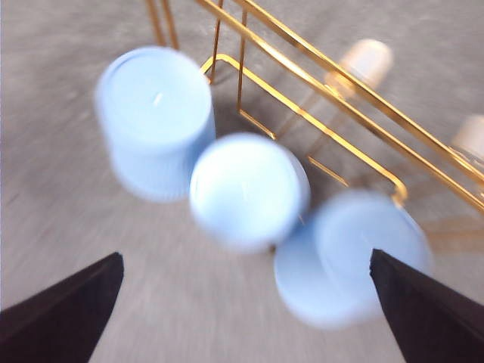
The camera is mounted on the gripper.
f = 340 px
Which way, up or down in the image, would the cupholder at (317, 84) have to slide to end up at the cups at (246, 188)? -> down
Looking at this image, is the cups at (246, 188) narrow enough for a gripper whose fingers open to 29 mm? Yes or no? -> no
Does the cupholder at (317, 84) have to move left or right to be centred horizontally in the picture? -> left
